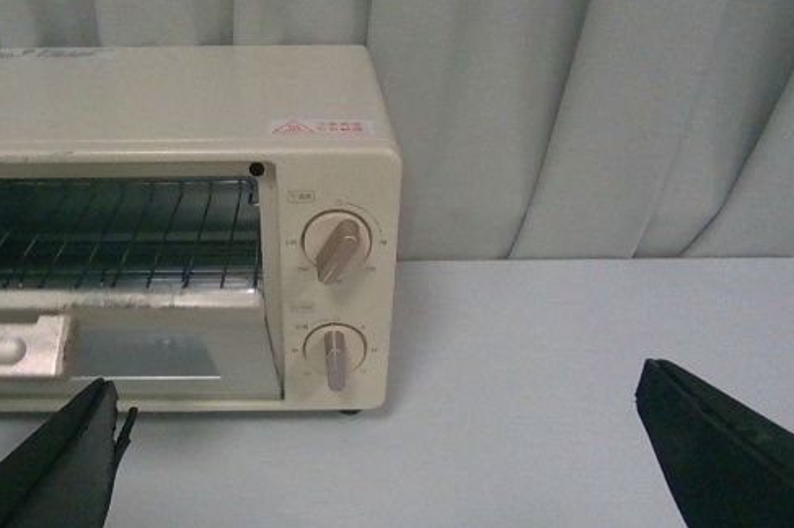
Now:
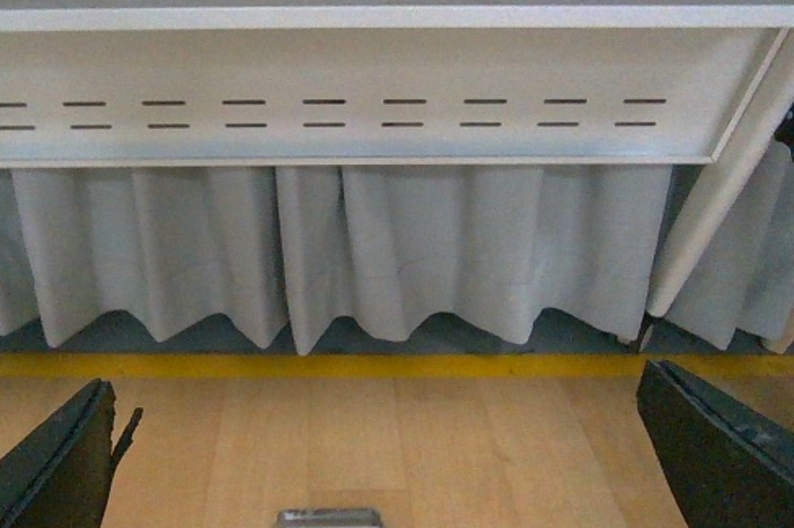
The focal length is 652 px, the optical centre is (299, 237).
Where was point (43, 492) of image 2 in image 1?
on the gripper
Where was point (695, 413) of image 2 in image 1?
on the gripper
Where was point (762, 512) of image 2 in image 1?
on the gripper
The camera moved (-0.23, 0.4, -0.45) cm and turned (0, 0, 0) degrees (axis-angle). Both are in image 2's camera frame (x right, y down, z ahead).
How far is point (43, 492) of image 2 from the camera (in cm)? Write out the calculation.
Match in image 1: it moves with the camera, so can't triangulate
Depth: about 7.6 cm
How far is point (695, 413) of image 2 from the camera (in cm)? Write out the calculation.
Match in image 1: it moves with the camera, so can't triangulate
Depth: about 8.6 cm
